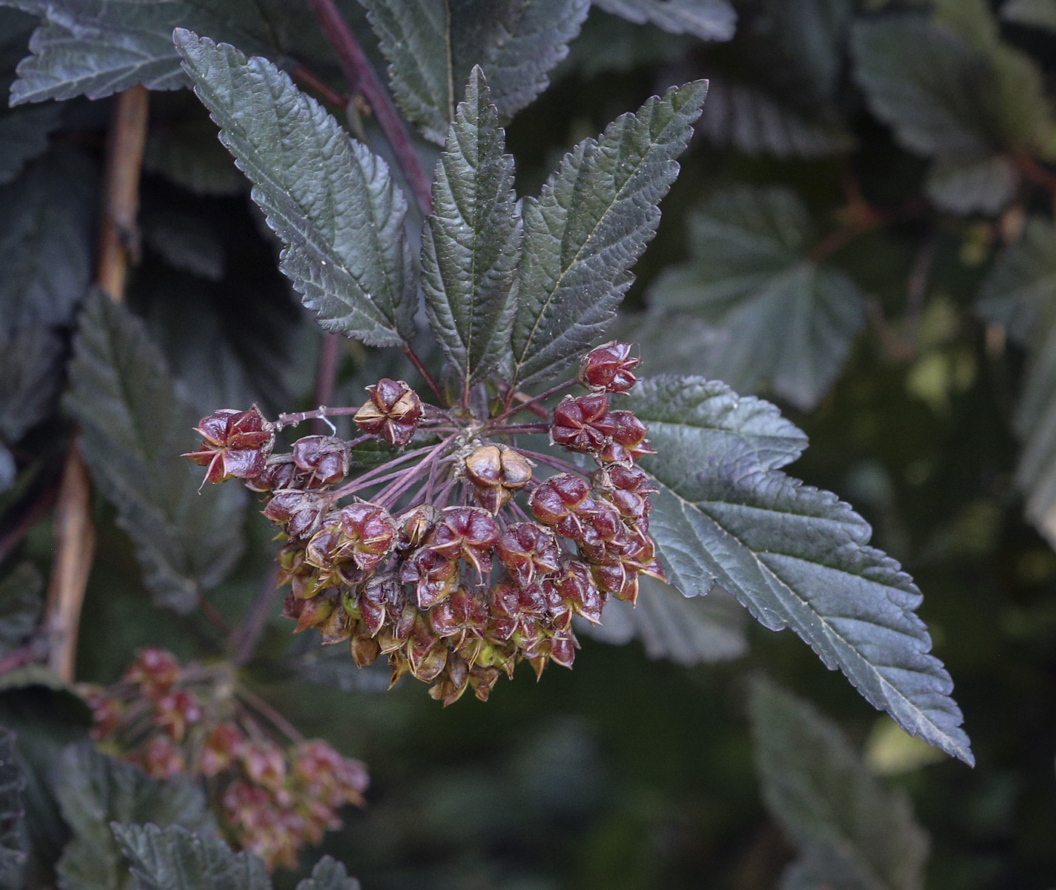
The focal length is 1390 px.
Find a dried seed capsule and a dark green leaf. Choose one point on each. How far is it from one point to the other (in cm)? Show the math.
Dried seed capsule: pixel (234, 444), depth ≈ 13.5 cm
Dark green leaf: pixel (788, 549), depth ≈ 14.0 cm
Difference in the image plane ≈ 5.6 cm
Depth difference = 14.0 - 13.5 = 0.5 cm
Distance = √(difference in the image plane² + depth difference²) = √(5.6² + 0.5²) = 5.6 cm
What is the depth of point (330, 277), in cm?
13.8
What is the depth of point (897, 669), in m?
0.135
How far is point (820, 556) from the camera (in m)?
0.139
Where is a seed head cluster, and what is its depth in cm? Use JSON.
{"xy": [454, 523], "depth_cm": 12.9}
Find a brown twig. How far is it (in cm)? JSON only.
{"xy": [74, 472], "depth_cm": 19.7}
